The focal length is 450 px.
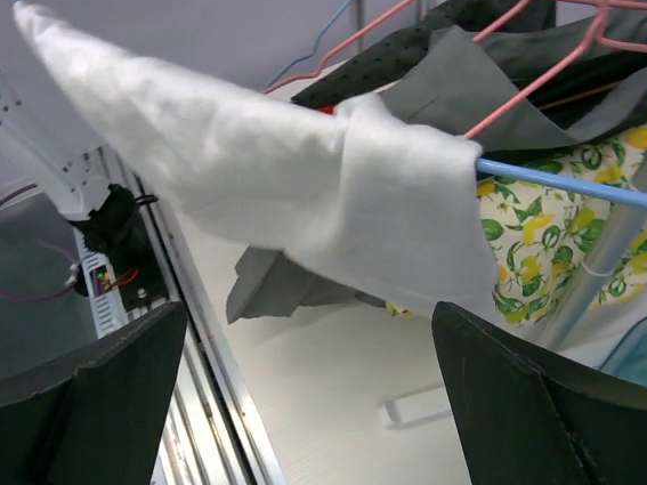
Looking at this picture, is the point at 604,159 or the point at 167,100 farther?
the point at 604,159

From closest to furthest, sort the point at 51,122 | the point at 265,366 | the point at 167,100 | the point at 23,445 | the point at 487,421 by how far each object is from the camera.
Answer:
1. the point at 23,445
2. the point at 487,421
3. the point at 167,100
4. the point at 265,366
5. the point at 51,122

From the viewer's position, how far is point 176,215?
0.776 meters

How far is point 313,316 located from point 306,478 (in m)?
0.209

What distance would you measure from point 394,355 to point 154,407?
50.3cm

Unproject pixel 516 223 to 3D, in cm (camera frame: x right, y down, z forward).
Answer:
(15.1, -1.5, 35.3)

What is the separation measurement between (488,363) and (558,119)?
0.338 meters

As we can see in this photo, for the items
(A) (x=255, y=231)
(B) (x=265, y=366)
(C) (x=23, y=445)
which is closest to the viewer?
(C) (x=23, y=445)

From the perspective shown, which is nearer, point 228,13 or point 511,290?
point 511,290

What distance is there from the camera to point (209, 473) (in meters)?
0.529

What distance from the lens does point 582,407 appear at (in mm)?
68

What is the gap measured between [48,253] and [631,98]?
827mm

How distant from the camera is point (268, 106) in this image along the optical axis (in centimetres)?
20.8

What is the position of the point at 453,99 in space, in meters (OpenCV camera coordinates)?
(0.091, -0.100, 0.316)

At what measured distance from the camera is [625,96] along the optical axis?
325mm

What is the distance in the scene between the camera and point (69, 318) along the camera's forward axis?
0.676 m

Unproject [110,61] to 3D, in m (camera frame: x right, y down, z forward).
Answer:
(-0.110, -0.093, 0.228)

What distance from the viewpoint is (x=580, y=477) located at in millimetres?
68

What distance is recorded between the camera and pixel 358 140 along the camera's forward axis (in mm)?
195

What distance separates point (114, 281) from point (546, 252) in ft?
2.024

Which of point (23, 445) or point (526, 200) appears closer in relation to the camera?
point (23, 445)

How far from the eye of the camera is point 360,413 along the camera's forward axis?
55.2 centimetres

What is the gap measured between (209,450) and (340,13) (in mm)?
836
